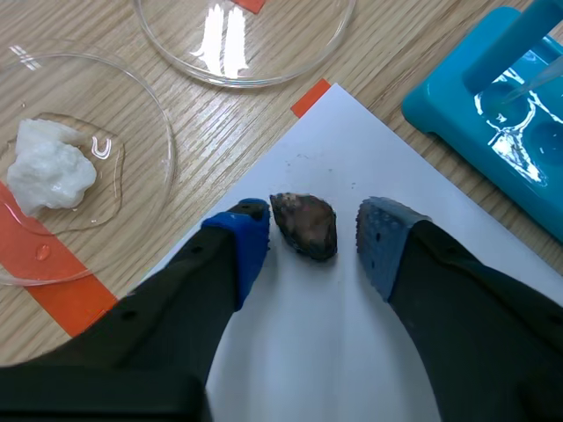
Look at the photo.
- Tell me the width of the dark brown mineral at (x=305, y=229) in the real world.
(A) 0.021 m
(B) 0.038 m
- (A) 0.021 m
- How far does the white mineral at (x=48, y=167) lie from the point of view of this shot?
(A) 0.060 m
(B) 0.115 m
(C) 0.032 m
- (B) 0.115 m
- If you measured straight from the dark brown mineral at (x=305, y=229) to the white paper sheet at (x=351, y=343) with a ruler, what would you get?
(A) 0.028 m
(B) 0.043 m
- (B) 0.043 m
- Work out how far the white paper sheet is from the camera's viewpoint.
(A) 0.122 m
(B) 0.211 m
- (A) 0.122 m
